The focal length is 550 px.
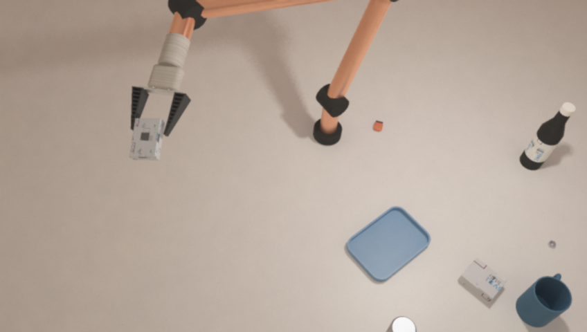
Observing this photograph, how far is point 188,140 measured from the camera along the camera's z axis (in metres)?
1.491

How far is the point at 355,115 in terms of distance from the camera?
1.570 meters

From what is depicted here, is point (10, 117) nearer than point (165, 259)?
No

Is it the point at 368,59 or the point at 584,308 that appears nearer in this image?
the point at 584,308

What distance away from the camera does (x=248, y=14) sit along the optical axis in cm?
179.1

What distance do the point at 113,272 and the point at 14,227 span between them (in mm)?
279

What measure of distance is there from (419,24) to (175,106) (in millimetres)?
1035

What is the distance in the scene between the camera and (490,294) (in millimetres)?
1251

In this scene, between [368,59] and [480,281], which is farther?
[368,59]

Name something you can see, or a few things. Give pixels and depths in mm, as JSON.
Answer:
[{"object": "tray", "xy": [388, 243], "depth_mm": 1340}, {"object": "box", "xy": [147, 139], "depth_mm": 1061}, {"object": "bottle", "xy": [546, 139], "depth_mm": 1382}, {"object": "mug", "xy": [548, 297], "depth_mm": 1258}]

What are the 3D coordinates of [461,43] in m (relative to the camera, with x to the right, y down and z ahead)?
(0.542, -0.396, 1.760)

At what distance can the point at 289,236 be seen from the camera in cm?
134.1

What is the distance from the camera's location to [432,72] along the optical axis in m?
1.679

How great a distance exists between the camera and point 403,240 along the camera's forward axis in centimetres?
134.7

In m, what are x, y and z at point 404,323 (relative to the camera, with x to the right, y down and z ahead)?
(0.223, 0.316, 1.095)

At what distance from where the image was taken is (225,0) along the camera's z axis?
1136 millimetres

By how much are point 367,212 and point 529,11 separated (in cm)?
101.5

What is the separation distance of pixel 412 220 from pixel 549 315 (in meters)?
0.371
